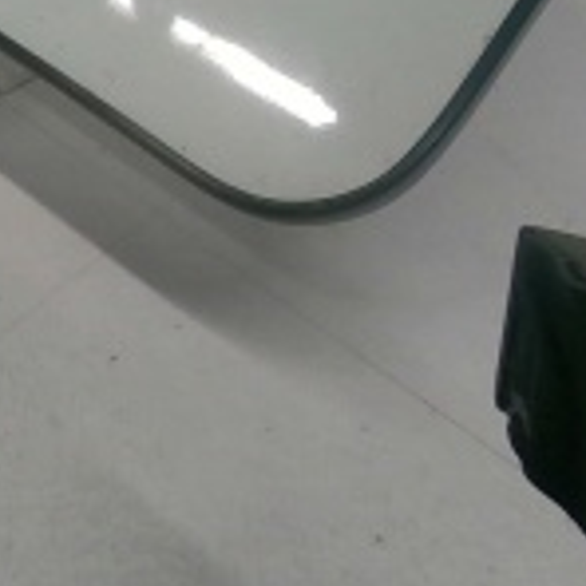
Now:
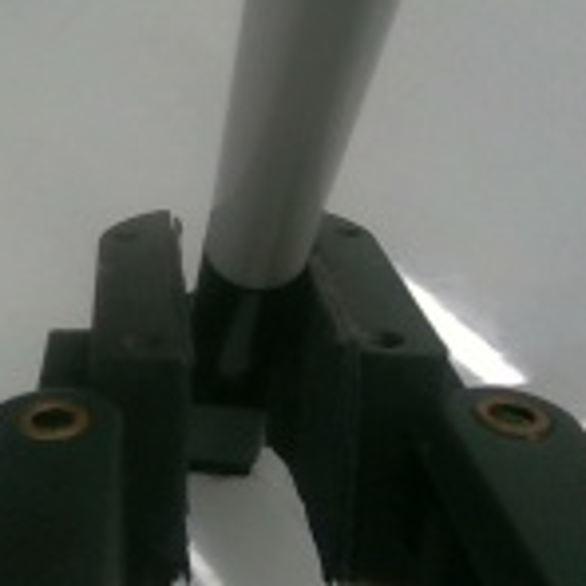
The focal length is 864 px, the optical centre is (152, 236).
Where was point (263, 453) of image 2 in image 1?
out of view
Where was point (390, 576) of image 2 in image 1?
on the gripper
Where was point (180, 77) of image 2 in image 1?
out of view
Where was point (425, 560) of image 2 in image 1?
on the gripper
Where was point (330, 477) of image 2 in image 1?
on the gripper
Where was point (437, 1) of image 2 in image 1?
out of view
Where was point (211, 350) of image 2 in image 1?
out of view
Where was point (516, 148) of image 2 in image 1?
out of view
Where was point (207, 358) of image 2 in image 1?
out of view
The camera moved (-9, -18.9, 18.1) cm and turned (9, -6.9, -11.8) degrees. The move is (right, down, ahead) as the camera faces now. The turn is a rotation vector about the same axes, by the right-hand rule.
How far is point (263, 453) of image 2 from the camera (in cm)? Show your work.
Match in image 1: out of view, so can't triangulate
Estimated depth ≈ 9.7 cm
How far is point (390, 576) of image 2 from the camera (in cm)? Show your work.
Match in image 1: it moves with the camera, so can't triangulate
Estimated depth ≈ 7.6 cm
